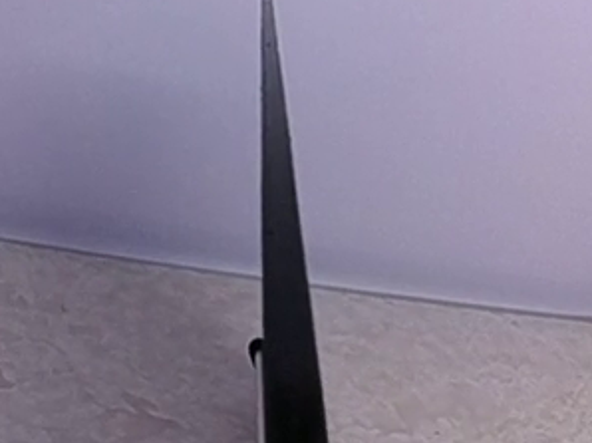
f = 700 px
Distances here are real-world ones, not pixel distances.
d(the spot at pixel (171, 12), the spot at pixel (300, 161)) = 19.9 centimeters
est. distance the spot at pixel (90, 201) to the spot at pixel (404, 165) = 32.4 centimeters
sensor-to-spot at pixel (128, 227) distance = 68.2 centimeters
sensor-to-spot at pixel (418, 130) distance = 72.0 centimeters
